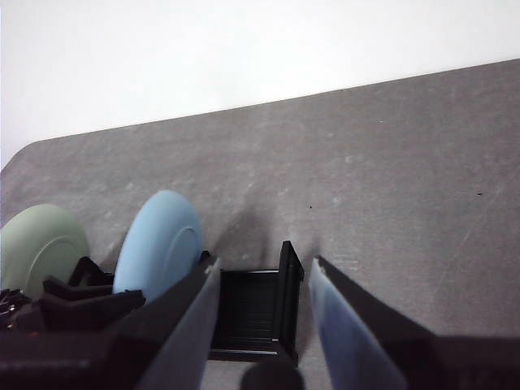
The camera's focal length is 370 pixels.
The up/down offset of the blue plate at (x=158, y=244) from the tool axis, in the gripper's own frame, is 99 millimeters down.
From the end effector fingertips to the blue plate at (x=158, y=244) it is 239 millimeters.
